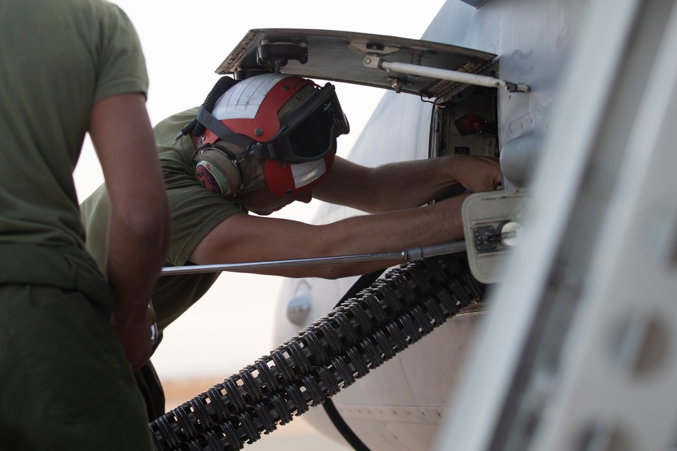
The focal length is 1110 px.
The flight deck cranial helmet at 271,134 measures 24 cm across.
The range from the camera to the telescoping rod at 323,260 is 198 cm.
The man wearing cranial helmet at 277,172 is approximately 40 cm in width.
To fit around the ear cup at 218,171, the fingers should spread 8 cm.
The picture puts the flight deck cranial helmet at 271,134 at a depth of 217 cm.
